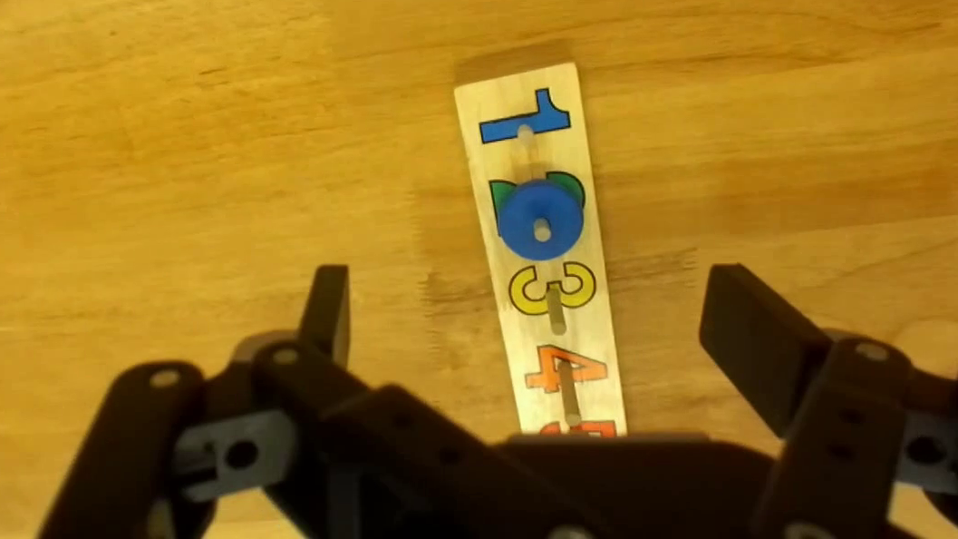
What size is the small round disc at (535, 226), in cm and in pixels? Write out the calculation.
Real span ≈ 3.7 cm
Edge pixels: (512, 250), (569, 192)
Span in the image = √((569 - 512)² + (250 - 192)²) = 81 px
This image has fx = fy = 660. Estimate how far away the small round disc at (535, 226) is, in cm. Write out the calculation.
Depth = focal length × real span / span in the image = 660 × 3.7 / 81 = 30.1 cm
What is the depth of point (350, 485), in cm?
9.4
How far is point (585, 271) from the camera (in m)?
0.317
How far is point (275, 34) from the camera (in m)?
0.299
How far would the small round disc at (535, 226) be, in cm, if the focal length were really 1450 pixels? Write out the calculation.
Depth = focal length × real span / span in the image = 1450 × 3.7 / 81 = 66.2 cm
